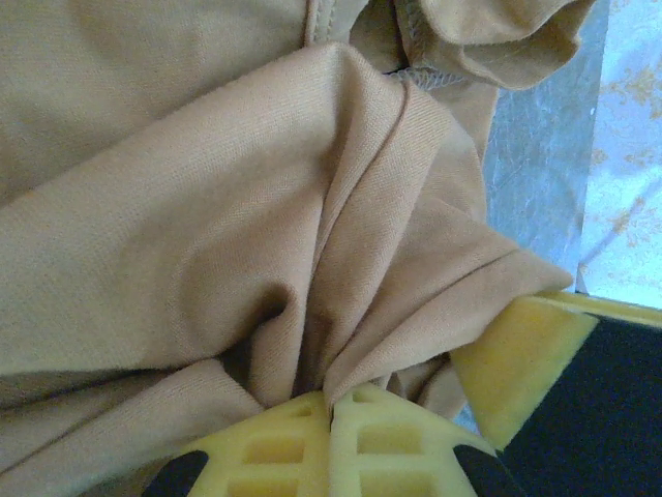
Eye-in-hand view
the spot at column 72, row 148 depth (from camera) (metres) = 0.068
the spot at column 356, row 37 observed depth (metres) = 0.099
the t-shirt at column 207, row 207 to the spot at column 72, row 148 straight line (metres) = 0.024
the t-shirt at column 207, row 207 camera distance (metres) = 0.071
